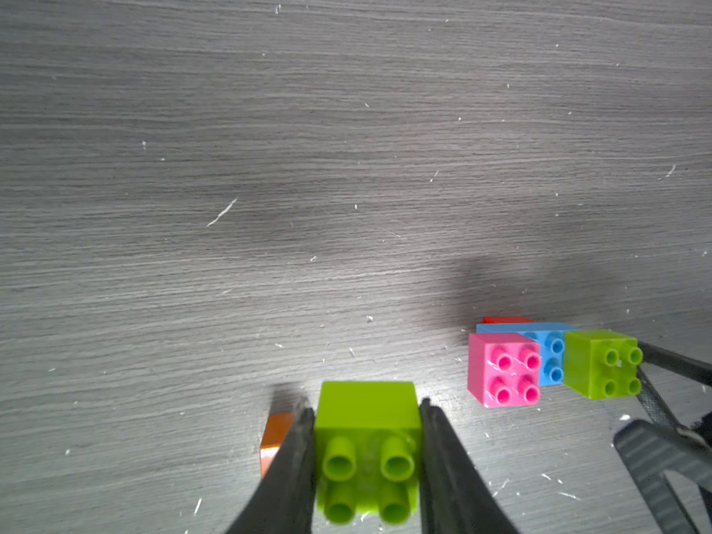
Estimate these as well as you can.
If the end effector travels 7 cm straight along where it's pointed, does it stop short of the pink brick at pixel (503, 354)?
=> no
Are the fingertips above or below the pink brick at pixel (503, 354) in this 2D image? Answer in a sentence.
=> In the 2D image, the fingertips are below the pink brick at pixel (503, 354).
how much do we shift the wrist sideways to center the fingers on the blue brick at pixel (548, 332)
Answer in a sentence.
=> Lining my fingers up with the blue brick at pixel (548, 332) takes a sideways move of 10.7 cm to the right.
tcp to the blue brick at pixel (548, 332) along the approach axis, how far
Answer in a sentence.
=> Projected onto the approach axis, the distance from the fingertips to the blue brick at pixel (548, 332) comes to 7.5 cm.
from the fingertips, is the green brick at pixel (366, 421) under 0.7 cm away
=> no
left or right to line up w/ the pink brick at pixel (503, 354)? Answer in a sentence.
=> The pink brick at pixel (503, 354) is positioned to the gripper's right.
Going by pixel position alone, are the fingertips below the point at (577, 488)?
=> No.
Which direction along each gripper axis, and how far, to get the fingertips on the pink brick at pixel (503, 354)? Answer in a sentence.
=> Measured from the fingertips in the end effector's frame, the pink brick at pixel (503, 354) lies 7.0 cm to the right, 2.0 cm down and 5.1 cm forward.
